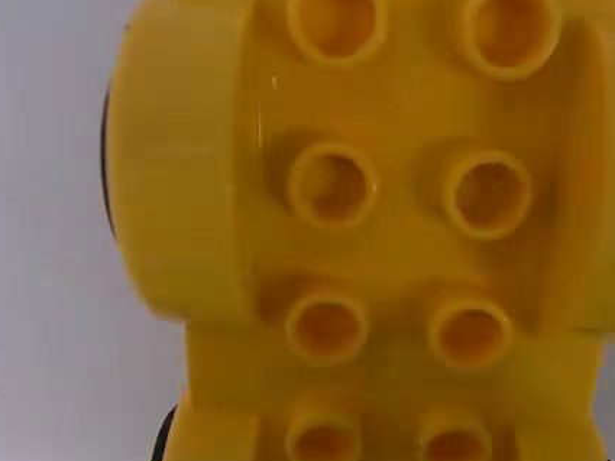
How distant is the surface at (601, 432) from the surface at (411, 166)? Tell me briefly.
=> Estimated: 73 mm.
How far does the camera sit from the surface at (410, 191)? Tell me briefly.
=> Roughly 64 mm.
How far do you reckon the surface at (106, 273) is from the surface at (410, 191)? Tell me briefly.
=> Somewhere around 73 mm.
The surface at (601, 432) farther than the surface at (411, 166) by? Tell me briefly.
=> By about 36 mm.
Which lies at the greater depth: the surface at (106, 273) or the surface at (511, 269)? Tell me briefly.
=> Looks like the surface at (106, 273).
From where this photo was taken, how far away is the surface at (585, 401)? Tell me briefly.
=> Close to 68 mm.
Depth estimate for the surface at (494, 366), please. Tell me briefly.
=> I'd say 68 mm.
